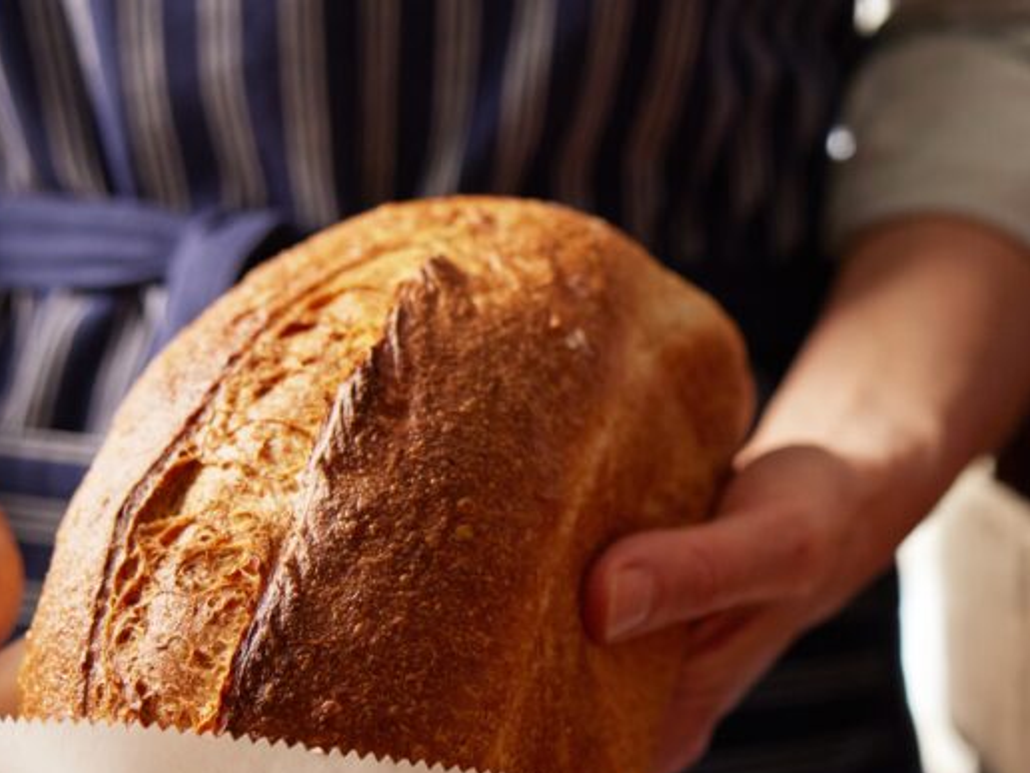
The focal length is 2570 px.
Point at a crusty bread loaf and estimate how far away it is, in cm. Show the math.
Location: (404, 500)
Edges: (20, 684), (737, 336)
Size in pixels = √((737 − 20)² + (684 − 336)²) = 797 px
Physical size ≈ 19.0 cm
Depth = focal length × physical size ÷ size in pixels = 2570 × 19.0 ÷ 797 = 61.3 cm
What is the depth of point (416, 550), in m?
0.59
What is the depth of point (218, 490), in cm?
60.6
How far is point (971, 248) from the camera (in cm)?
80.8
